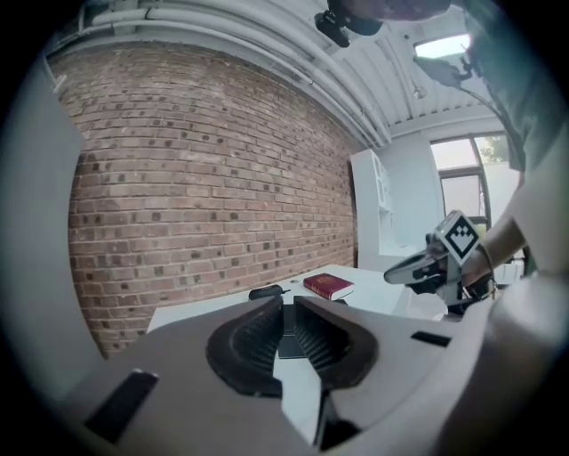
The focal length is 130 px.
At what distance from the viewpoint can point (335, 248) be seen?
1.225m

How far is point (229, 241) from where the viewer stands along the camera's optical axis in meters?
0.646

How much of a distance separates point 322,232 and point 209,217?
0.851 metres

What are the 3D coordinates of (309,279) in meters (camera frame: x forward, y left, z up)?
(0.693, -0.130, -0.277)

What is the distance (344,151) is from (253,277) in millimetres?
1687

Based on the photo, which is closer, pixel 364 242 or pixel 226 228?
pixel 226 228

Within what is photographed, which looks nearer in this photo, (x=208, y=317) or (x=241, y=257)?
(x=208, y=317)

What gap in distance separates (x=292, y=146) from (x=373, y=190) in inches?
37.49

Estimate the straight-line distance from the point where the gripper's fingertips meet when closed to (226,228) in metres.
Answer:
0.612

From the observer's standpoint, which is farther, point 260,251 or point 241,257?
point 260,251

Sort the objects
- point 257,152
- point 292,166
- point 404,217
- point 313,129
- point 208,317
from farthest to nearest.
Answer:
point 404,217
point 313,129
point 292,166
point 257,152
point 208,317

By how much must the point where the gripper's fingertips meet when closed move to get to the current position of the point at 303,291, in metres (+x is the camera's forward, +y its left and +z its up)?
(0.539, -0.083, -0.275)

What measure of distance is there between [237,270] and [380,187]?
163.8 centimetres

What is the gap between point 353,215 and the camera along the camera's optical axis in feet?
4.849

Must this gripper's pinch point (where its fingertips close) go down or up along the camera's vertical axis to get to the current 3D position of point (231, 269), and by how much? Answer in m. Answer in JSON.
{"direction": "down", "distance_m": 0.159}

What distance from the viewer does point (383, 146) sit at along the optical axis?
6.091ft

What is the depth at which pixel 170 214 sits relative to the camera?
47.8 centimetres

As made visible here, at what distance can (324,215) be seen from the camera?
1121 millimetres

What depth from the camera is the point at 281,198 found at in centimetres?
85.0

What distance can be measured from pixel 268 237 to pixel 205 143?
621mm

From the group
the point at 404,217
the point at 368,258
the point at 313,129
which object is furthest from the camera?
the point at 404,217

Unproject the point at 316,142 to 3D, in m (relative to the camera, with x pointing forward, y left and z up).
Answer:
(1.103, -0.279, 0.793)

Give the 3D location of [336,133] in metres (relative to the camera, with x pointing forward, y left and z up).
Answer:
(1.370, -0.615, 1.159)

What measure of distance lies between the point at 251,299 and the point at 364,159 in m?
1.652

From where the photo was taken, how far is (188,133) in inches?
19.87

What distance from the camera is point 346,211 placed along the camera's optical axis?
137.5 centimetres

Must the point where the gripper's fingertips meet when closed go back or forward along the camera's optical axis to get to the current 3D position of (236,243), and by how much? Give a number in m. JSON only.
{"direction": "forward", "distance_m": 0.555}
